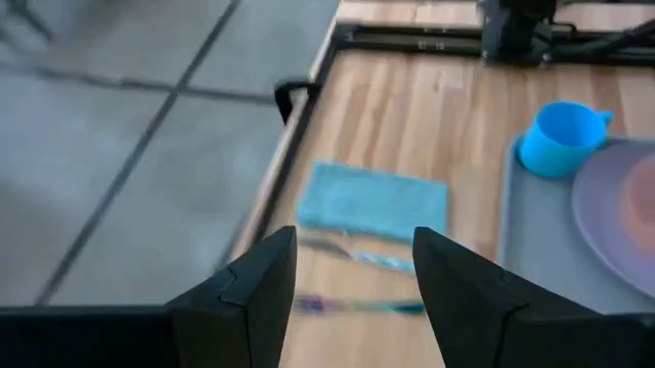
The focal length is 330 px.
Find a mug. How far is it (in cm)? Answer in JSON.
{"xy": [554, 153], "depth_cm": 48.1}
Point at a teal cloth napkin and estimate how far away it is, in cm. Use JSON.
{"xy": [360, 200], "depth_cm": 56.7}
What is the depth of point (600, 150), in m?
0.536
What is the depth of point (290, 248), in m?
0.090
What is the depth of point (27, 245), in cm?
171.9
